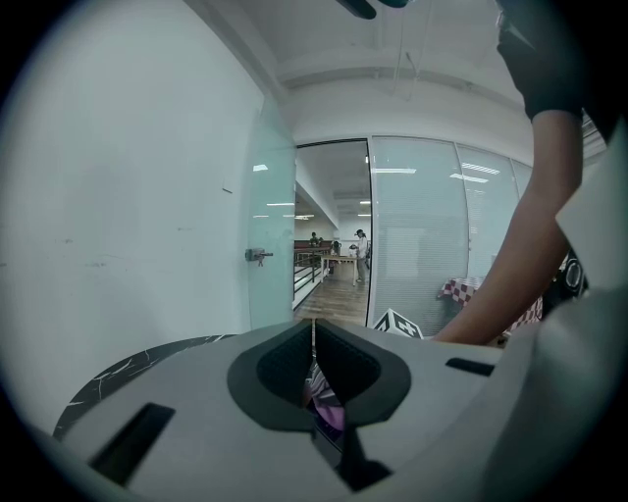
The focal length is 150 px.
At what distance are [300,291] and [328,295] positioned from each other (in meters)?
0.612

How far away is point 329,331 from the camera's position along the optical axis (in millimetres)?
87

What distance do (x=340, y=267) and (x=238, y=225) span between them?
7.985 feet

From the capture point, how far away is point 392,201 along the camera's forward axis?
1.387 metres

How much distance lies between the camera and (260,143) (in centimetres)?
106.4

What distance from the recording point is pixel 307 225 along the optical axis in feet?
9.349

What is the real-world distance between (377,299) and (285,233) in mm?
1220

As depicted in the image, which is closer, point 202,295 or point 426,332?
point 202,295

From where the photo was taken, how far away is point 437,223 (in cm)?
126.5

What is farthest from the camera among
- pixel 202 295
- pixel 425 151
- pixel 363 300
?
pixel 363 300

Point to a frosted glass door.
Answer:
(269, 225)

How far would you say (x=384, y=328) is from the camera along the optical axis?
191 mm

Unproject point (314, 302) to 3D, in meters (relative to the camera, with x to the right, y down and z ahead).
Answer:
(0.035, 1.098, 3.009)

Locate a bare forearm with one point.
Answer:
(509,264)

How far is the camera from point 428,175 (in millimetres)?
1247

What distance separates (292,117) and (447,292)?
2.815 metres

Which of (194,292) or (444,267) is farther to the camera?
(444,267)

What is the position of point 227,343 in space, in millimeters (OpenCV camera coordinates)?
(-47, 52, 67)

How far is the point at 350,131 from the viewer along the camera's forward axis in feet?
4.579
